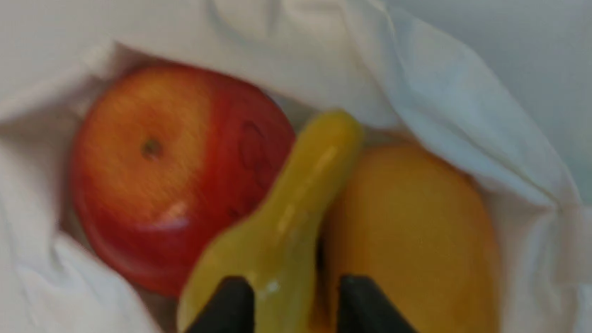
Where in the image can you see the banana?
[288,214]

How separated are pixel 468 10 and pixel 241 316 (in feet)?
0.99

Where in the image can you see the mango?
(416, 241)

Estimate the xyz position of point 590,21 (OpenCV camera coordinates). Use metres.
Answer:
(0.165, -0.081, 0.362)

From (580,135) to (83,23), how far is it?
0.901ft

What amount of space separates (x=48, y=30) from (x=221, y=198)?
0.20 metres

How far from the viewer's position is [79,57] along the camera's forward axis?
34.5 cm

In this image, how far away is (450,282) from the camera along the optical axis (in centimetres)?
21.1

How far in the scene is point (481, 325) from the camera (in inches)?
8.42

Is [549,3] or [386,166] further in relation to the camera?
[549,3]

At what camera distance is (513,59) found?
353mm

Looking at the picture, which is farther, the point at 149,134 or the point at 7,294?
the point at 7,294

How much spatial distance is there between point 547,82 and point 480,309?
0.18 metres

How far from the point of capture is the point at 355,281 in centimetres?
11.2

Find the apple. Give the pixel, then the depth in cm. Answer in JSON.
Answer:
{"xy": [168, 171], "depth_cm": 19.9}

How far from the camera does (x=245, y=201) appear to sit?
20.1cm

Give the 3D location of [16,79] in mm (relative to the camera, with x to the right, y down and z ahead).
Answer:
(-150, -47, 342)

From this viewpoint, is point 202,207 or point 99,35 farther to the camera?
point 99,35

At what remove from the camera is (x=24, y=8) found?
0.35 meters

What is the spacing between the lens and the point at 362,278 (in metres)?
0.12
